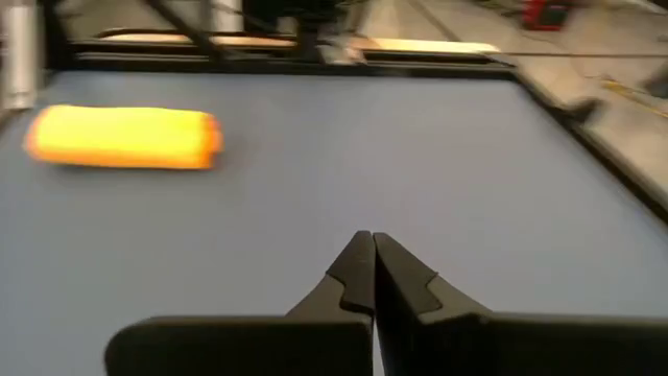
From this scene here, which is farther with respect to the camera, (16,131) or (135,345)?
(16,131)

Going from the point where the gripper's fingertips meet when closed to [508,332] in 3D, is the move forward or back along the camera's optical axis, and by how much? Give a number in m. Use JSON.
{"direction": "back", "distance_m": 0.075}

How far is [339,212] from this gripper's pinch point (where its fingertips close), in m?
0.27

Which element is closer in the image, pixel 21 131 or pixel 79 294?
pixel 79 294

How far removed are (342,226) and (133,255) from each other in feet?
0.66

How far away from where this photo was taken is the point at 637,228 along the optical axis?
393 mm

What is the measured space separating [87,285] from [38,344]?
50 millimetres

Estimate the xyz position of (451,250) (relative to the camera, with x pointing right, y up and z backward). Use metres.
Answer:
(0.121, -0.062, -0.347)

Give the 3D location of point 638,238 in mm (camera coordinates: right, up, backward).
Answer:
(345, -56, -379)

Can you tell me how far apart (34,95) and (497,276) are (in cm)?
63.5

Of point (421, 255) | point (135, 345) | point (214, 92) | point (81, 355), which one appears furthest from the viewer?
point (214, 92)

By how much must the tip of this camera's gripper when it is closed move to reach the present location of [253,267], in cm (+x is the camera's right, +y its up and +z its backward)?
(-8.5, -5.4, -20.3)

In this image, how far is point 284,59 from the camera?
0.60 meters

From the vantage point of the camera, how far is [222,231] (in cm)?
34.1

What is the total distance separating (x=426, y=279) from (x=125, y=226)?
1.140ft

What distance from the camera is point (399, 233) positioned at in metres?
0.36

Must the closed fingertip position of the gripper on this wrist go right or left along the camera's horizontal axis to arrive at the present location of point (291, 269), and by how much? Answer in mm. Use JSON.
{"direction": "left", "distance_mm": 50}

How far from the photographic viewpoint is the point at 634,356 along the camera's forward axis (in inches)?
1.34

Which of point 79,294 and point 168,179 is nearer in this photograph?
point 79,294

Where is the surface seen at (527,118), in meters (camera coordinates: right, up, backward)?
(0.333, 0.122, -0.576)

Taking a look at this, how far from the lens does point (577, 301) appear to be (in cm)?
31.1

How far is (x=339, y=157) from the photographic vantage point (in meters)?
0.45

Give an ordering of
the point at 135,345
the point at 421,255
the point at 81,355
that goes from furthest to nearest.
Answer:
the point at 421,255 > the point at 81,355 > the point at 135,345

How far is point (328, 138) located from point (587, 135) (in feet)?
1.29

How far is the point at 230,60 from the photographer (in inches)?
22.96

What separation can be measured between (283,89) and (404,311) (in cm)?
56.0

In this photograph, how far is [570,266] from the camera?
34.2cm
